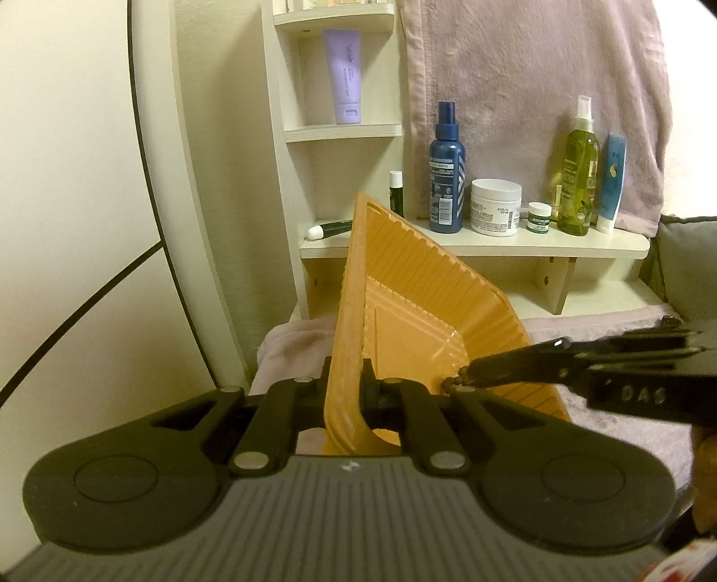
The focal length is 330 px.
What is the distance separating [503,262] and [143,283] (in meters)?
0.496

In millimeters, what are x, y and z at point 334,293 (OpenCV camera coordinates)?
(-22, 14, 441)

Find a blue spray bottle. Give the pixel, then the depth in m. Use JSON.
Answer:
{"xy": [445, 178], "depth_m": 0.343}

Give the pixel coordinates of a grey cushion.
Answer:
(690, 264)

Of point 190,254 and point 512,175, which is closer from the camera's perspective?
point 512,175

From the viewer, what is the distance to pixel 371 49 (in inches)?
12.82

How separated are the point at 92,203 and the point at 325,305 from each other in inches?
12.37

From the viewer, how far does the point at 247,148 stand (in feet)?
1.341

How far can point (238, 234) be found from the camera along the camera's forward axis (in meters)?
0.473

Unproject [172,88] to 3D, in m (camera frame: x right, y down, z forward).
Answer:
(-0.227, -0.246, 0.326)

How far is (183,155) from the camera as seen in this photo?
1.219 ft

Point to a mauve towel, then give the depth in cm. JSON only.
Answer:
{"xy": [537, 67], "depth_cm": 29.7}

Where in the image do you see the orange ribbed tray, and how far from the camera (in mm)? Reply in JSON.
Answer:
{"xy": [426, 305], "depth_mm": 343}

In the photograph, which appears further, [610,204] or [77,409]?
[610,204]

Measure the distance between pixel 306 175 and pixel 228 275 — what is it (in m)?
0.221

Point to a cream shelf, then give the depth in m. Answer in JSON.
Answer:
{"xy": [493, 244], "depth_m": 0.345}

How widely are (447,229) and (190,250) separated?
35.0 centimetres

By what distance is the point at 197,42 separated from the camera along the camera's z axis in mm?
325

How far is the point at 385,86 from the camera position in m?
0.350

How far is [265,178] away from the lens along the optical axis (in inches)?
16.93

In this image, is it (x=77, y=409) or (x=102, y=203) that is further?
(x=102, y=203)

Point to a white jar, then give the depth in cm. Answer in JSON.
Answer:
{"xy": [495, 207], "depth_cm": 34.4}

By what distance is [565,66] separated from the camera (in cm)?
28.8
